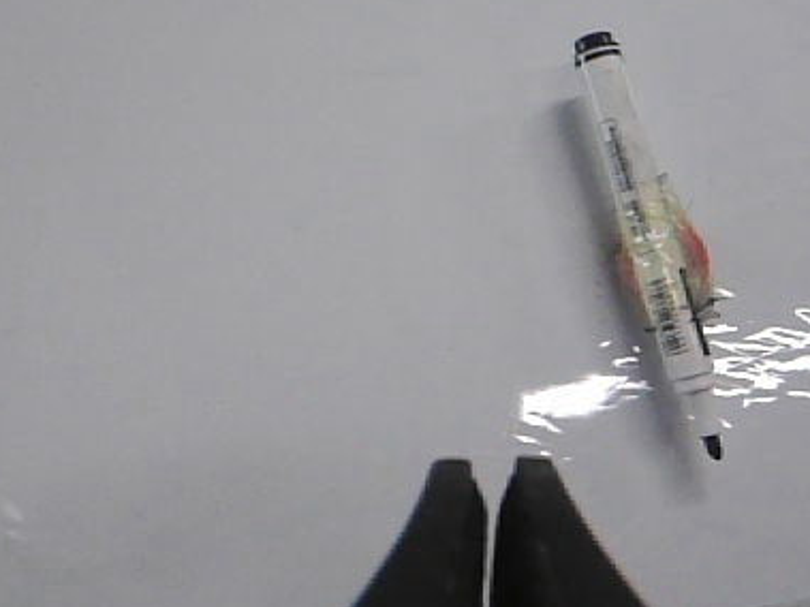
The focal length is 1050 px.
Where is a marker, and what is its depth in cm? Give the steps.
Position in the image: (663, 255)
Edges: (619, 261), (693, 229)
Apparent span = √((693 − 619)² + (261 − 229)²) = 81 px
True span ≈ 2.6 cm
Depth = focal length × true span ÷ apparent span = 1050 × 2.6 ÷ 81 = 33.7 cm
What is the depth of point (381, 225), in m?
0.35
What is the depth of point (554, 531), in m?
0.10
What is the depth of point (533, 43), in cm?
35.9
